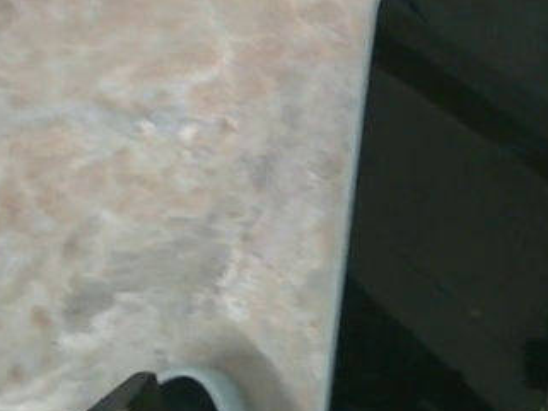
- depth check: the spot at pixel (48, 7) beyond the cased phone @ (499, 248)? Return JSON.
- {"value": true}
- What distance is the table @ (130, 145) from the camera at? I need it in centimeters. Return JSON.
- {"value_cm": 21.5}
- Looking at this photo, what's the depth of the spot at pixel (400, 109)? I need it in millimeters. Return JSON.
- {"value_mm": 170}
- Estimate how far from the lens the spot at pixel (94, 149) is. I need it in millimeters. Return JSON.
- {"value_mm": 220}
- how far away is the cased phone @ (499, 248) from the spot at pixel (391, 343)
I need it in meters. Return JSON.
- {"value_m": 0.034}
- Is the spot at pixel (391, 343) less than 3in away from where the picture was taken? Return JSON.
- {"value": false}
